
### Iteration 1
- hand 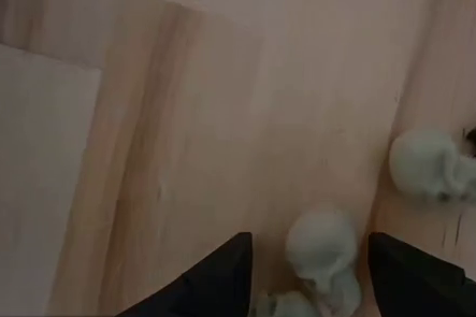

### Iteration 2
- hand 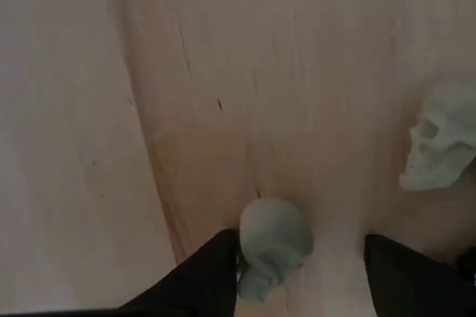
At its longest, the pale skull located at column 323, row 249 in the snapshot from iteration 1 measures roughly 31 mm.
